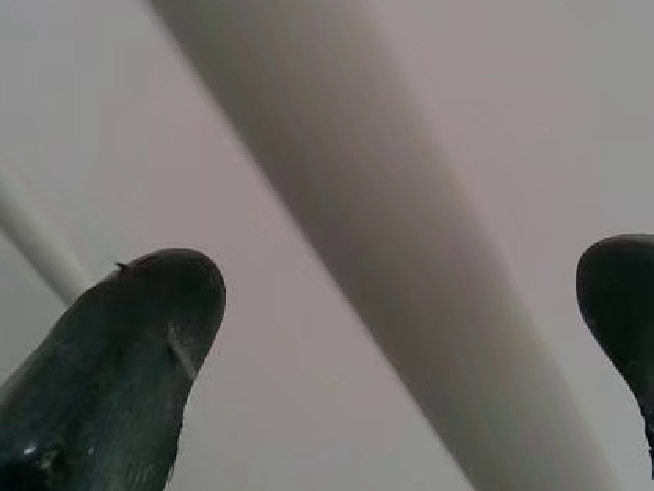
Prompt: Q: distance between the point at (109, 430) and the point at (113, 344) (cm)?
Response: 0.9 centimetres

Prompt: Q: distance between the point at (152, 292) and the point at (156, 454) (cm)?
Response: 1.9 centimetres

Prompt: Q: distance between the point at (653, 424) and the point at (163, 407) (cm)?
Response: 6.0 centimetres

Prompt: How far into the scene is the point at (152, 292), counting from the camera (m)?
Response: 0.081 metres

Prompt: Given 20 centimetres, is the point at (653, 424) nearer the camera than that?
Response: Yes

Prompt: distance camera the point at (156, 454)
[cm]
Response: 7.8 centimetres

